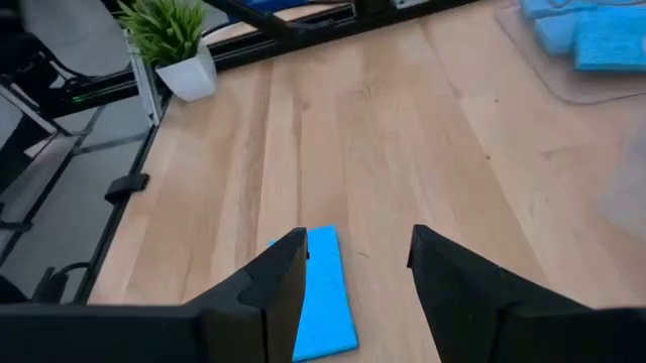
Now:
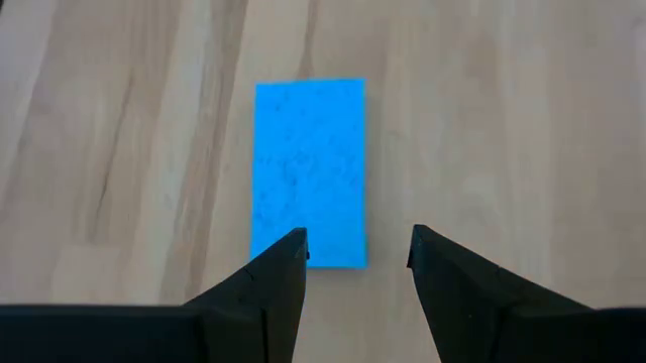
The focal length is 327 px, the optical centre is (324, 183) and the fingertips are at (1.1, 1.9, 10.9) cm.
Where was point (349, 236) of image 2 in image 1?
[341, 324]
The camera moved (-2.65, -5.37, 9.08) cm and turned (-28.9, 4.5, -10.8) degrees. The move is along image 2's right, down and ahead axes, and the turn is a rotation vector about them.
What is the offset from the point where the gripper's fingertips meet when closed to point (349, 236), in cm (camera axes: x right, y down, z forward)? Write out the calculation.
In image 1: (341, 324)
Lens distortion: small
Without the rotation = (341, 324) rotated by (28.9, -4.5, 10.8) degrees = (305, 150)
Parallax in y = 150 - 236 = -86 px
Pixels from centre = 150 - 183 = -33 px
Depth = (focal length * move down - pixels from centre * move ahead) / parallax = (327 * (-5.37) - (-33) * 9.08) / (-86) = (-1755.99 - (-299.64)) / (-86) = -1456.35 / (-86) = 16.9 cm
Right of the camera = (x - centre x) * depth / focal length = (349 - 324) * 16.9 / 327 = 1.3 cm
Down from the camera = (y - centre y) * depth / focal length = (236 - 183) * 16.9 / 327 = 2.7 cm
Offset = (right, down, depth) - fingertips = (1.3, 2.7, 16.9) - (1.1, 1.9, 10.9) = (0.2, 0.8, 6.0) cm
Between the fingers? no
